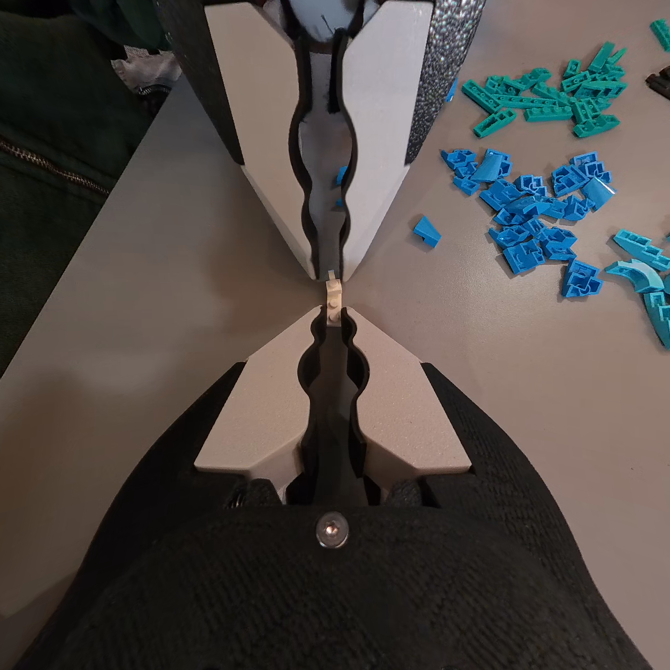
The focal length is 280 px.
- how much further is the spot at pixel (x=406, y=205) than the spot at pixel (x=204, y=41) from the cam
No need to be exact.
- My estimate is 4 in.
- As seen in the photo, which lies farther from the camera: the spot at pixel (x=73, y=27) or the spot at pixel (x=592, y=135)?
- The spot at pixel (x=592, y=135) is farther.
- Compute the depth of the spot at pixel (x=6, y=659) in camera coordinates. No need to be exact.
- About 4 in from the camera.
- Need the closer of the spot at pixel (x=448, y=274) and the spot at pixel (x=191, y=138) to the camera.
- Pretty sure it's the spot at pixel (x=448, y=274).
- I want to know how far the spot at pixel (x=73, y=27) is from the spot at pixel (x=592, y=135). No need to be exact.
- My estimate is 13 in.
